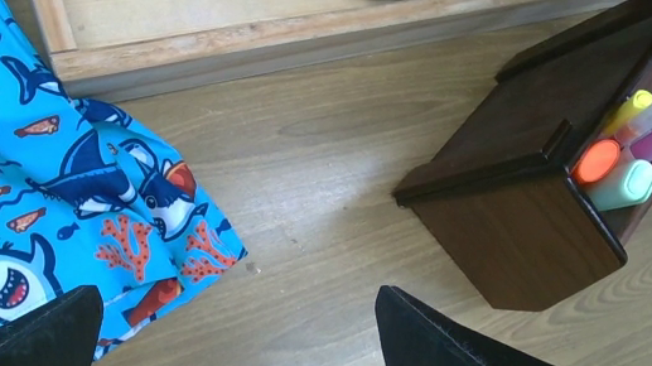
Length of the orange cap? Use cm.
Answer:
2.9
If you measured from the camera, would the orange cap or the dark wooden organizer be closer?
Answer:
orange cap
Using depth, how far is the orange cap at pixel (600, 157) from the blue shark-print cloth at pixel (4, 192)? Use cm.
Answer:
34.6
